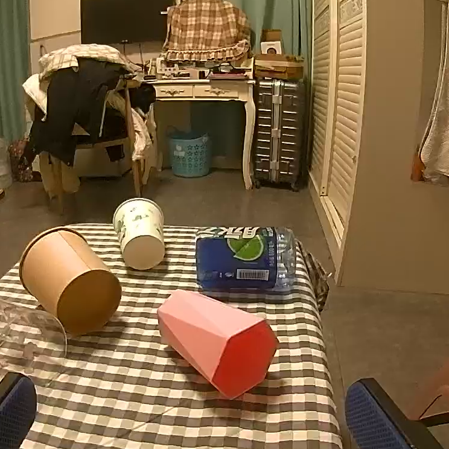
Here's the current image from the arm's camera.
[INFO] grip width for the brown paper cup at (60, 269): 0.073 m
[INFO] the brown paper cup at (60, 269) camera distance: 0.338 m
